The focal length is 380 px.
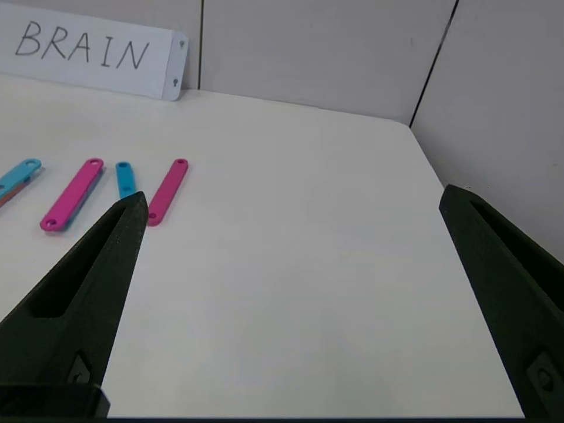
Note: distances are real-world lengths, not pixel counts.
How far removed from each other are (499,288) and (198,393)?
0.208 meters

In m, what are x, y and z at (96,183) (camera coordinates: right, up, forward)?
(-0.207, 0.032, 0.416)

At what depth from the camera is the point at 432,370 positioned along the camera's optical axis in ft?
0.943

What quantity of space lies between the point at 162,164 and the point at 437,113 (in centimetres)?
45.6

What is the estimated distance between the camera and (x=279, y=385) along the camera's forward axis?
0.258m

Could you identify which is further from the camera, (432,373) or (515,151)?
(515,151)

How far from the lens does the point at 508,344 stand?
0.092 m

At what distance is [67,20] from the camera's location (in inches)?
24.41

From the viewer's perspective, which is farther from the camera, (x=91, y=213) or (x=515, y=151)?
(x=515, y=151)

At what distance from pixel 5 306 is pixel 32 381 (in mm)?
269

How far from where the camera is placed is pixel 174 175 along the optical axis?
44.0 cm

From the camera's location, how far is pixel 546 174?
0.446 metres

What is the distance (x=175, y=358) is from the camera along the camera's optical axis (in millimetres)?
261

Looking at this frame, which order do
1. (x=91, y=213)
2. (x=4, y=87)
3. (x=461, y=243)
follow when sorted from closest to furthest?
(x=461, y=243) < (x=91, y=213) < (x=4, y=87)

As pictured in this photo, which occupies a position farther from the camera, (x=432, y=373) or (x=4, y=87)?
(x=4, y=87)

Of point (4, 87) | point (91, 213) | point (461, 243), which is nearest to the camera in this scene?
point (461, 243)

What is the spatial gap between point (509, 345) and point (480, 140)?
528mm

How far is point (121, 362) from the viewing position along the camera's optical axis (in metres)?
0.252

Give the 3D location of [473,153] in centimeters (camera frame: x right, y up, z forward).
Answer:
(27.6, 8.4, 56.5)

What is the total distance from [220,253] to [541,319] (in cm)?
29.6

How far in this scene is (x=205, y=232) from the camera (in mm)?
375

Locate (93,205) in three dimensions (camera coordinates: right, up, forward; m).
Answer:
(-0.194, 0.006, 0.385)

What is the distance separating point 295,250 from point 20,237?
0.252m
